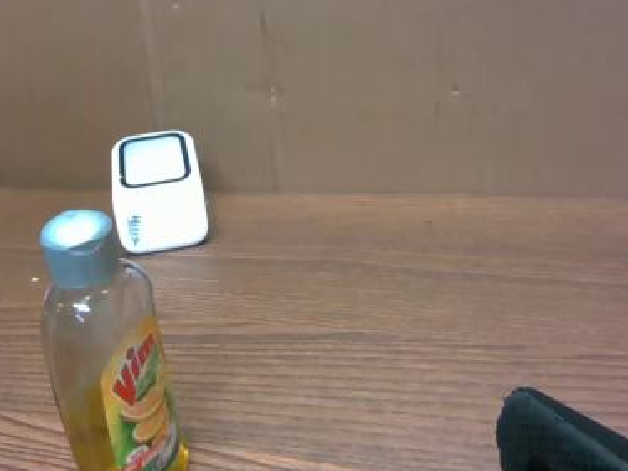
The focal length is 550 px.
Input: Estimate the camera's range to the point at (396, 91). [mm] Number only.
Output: 585
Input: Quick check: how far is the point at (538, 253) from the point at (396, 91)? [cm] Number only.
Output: 21.5
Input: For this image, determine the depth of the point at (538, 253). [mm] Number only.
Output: 505
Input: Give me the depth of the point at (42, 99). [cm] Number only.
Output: 65.7
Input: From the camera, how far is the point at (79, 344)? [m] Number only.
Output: 0.226
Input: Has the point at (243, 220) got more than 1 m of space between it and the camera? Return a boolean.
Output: False
